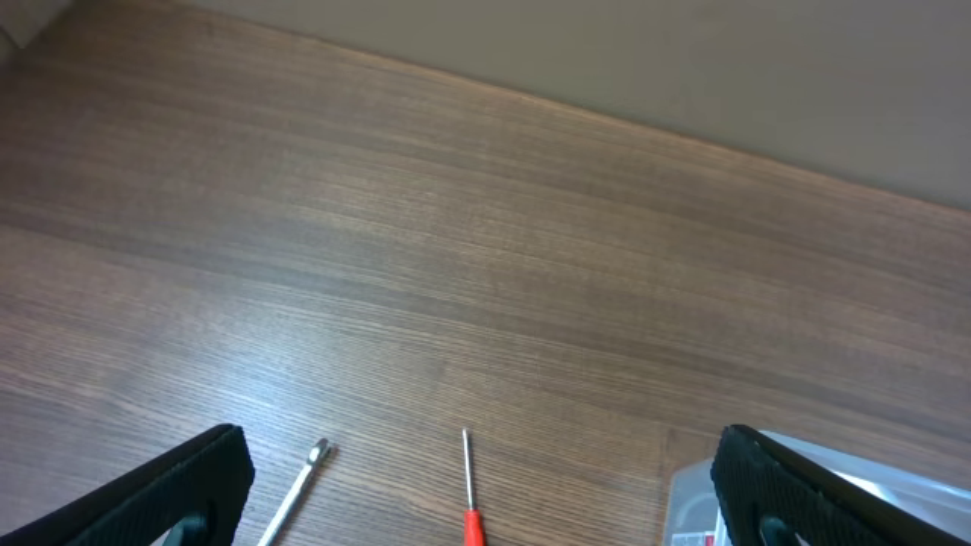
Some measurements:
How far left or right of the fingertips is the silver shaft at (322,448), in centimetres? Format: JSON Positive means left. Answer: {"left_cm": 10.8}
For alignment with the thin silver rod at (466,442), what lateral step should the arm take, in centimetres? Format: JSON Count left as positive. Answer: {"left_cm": 1.4}
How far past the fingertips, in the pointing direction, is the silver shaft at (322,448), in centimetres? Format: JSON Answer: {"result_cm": 16.7}
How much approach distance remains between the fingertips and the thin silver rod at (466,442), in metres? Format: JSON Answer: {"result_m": 0.178}
